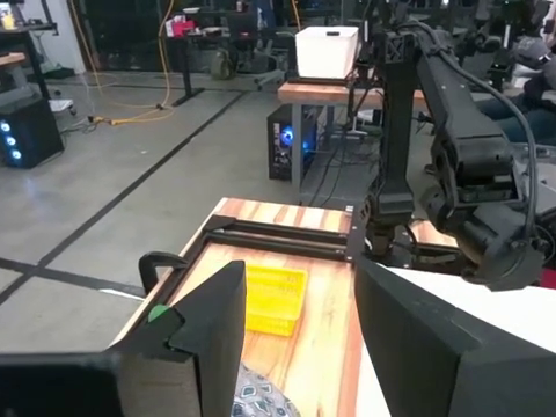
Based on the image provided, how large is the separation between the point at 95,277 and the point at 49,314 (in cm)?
30.4

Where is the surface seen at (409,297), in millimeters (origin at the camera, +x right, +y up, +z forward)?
(28, -19, 80)

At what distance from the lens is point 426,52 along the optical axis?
1.609ft

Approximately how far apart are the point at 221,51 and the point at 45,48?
2.39 metres

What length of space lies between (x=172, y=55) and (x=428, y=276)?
575.2 cm

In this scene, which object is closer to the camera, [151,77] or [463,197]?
[463,197]

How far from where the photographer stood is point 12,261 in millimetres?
2226

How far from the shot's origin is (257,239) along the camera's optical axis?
82.7cm

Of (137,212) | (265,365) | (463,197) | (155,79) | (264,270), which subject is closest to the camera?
(463,197)

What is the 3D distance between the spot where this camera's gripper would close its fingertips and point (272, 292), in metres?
0.58

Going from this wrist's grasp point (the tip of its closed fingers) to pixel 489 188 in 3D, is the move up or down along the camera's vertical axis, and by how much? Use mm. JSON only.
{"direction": "up", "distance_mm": 42}

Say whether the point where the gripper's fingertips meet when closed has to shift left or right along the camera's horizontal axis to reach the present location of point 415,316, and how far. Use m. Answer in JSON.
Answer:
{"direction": "right", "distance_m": 0.018}

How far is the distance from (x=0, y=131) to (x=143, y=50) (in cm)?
269.3

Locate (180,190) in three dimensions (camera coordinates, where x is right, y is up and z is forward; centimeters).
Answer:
(-77.7, 14.2, 296.0)

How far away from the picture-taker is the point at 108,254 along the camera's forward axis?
7.426 ft

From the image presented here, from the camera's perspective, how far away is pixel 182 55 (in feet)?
16.62

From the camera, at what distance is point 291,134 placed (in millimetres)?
2820

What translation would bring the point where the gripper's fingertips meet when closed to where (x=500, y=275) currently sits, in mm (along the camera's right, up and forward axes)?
(213, -46, 264)

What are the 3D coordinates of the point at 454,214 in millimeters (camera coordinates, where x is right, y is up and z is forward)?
(192, -7, 410)

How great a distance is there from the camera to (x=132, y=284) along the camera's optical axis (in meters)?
2.03

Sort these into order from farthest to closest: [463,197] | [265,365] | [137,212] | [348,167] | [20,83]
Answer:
[20,83], [348,167], [137,212], [265,365], [463,197]

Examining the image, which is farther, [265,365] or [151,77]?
[151,77]

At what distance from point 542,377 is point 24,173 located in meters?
4.01

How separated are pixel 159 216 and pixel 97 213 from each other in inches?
18.20

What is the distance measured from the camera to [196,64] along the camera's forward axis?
5.84m

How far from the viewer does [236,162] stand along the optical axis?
11.045ft
